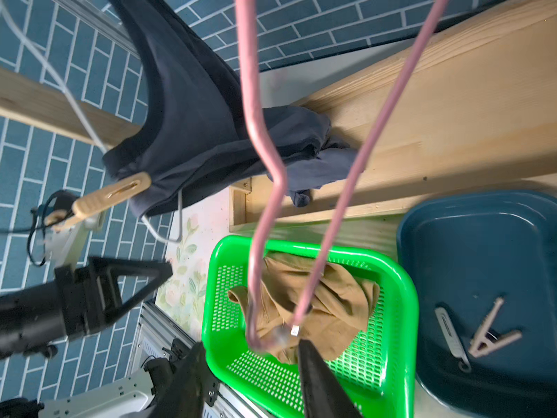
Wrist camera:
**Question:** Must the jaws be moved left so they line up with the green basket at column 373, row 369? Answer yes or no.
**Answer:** No

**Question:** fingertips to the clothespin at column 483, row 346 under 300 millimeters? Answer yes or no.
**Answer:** No

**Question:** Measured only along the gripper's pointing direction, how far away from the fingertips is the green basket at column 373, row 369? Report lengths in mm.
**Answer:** Approximately 183 millimeters

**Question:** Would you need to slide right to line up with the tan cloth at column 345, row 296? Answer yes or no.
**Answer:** Yes

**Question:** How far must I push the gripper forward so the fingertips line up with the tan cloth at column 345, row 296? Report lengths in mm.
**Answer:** Approximately 237 millimeters

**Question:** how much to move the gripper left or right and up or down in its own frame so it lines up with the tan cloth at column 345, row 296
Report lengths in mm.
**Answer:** 166 millimeters right, 201 millimeters down

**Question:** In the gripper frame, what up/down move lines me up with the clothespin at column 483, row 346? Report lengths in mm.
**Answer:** 196 millimeters down

